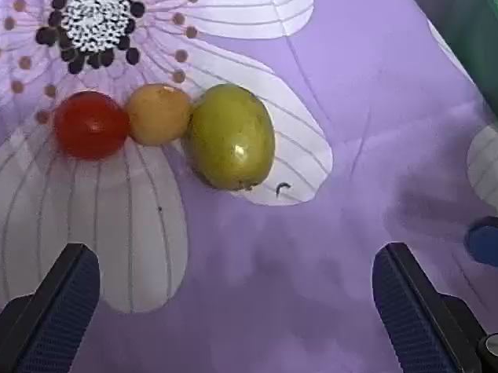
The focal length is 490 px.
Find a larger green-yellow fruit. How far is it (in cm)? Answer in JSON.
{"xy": [232, 137], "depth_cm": 18.3}
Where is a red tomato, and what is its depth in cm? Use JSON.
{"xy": [89, 125], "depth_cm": 17.4}
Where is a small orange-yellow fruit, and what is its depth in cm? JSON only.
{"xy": [159, 115], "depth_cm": 18.7}
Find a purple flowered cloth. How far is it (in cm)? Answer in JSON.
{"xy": [283, 371], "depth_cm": 16.1}
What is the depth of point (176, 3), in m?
0.227
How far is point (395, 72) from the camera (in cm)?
25.0
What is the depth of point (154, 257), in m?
0.173
